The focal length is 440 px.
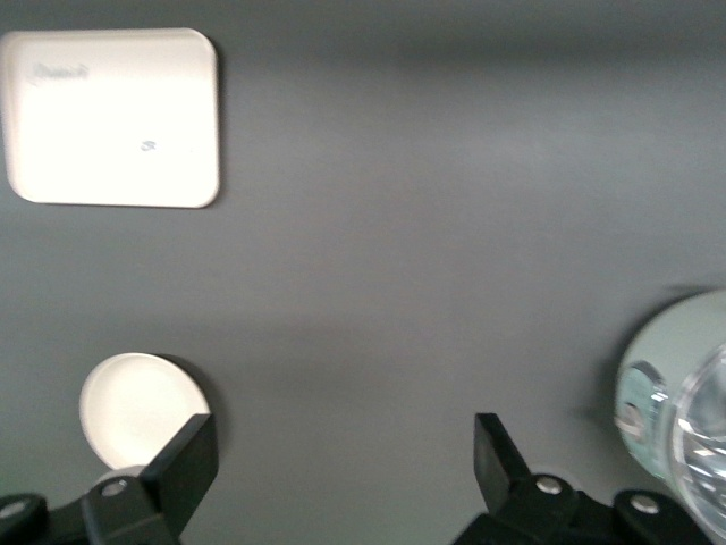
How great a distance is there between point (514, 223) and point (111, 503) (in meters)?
0.51

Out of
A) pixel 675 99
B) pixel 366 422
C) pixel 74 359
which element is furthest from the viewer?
pixel 74 359

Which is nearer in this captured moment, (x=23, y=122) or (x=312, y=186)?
(x=312, y=186)

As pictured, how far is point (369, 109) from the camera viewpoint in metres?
0.54

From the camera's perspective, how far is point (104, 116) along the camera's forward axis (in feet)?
1.93

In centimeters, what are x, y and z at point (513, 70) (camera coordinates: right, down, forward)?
(17.2, -23.7, 50.9)

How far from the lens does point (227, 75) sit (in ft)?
1.83

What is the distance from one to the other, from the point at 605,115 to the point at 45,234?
0.76m

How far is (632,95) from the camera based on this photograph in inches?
19.50

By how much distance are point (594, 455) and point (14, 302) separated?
85.7cm

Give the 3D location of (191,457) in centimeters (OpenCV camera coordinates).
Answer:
(-5.3, 5.6, 13.3)

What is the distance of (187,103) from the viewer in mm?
569

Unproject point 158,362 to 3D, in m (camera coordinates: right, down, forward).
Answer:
(-0.296, 0.126, 0.622)

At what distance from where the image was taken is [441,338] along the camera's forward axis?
57.1 centimetres

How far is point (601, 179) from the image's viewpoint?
514 millimetres

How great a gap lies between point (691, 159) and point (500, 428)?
1.713 feet

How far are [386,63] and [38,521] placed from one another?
539 millimetres

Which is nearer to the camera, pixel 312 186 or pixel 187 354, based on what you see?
pixel 312 186

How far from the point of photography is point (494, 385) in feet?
1.87

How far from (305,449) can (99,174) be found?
0.48 meters

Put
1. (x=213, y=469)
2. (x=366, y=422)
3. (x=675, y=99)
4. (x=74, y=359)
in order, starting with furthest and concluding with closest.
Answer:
(x=74, y=359), (x=366, y=422), (x=675, y=99), (x=213, y=469)

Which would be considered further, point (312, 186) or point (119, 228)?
point (119, 228)

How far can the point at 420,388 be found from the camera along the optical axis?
586mm
